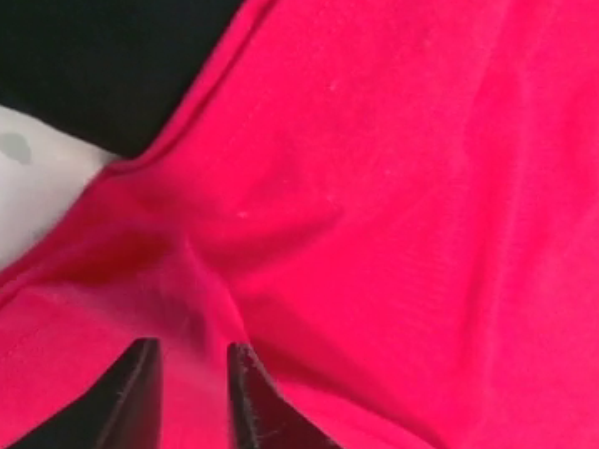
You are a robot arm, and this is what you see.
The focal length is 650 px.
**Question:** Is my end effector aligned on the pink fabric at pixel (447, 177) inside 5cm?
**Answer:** Nope

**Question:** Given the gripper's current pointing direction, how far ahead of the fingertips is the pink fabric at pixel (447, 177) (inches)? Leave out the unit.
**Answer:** 3.8

